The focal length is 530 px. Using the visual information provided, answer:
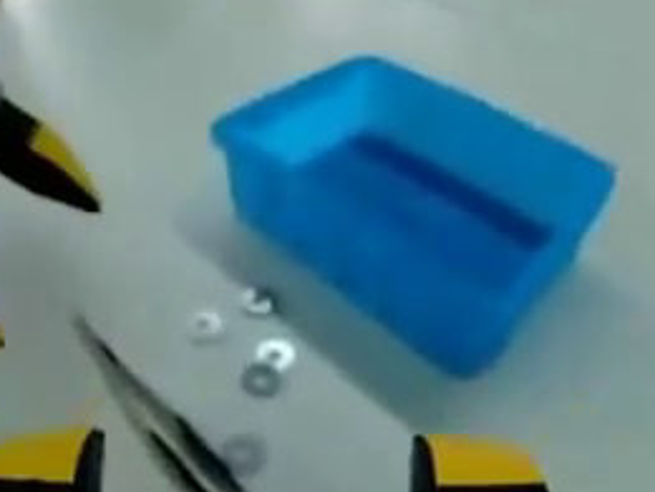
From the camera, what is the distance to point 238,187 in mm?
267

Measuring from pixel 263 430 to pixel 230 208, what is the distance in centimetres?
13.4

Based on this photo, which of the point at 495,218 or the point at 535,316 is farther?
the point at 495,218

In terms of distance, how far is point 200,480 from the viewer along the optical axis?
0.18 metres

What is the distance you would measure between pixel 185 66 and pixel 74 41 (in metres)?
0.16

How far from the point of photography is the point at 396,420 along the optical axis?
7.98 inches

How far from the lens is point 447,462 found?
0.09 meters

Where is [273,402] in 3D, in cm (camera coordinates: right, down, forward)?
(-2.0, 6.3, 20.7)

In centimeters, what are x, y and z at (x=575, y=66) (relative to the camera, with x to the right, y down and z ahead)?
(23.3, -15.4, 43.6)

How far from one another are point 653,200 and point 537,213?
0.11 metres

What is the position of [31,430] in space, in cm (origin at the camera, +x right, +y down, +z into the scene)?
(-11.8, 8.0, 18.7)

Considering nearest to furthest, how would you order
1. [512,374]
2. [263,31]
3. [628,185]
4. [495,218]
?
[512,374] < [495,218] < [628,185] < [263,31]

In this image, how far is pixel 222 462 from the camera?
187 millimetres

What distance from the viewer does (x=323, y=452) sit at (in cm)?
19.2

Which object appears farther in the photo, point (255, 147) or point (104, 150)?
point (104, 150)

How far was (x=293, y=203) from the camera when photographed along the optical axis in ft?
0.78

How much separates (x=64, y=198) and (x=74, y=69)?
0.844 ft

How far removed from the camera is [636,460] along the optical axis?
18.4 cm

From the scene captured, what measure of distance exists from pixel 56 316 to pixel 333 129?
0.19 meters

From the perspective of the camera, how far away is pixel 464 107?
278 mm

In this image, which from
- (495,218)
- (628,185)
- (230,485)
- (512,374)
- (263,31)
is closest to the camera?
(230,485)

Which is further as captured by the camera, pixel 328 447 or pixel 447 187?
pixel 447 187

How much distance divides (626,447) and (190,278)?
8.42 inches
